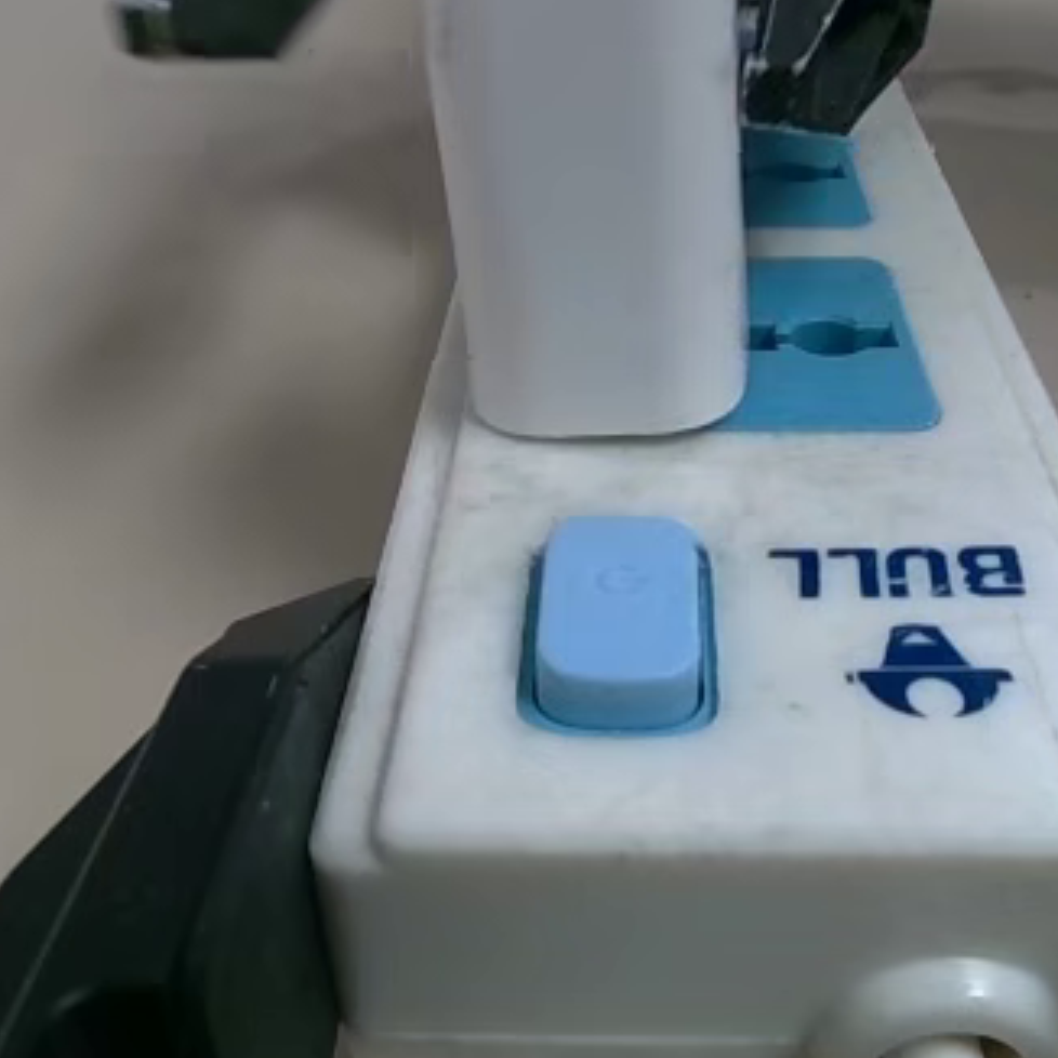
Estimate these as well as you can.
How wide must the gripper open to fit around the small blue switch at x=624, y=647 (millimeters)? Answer: 11
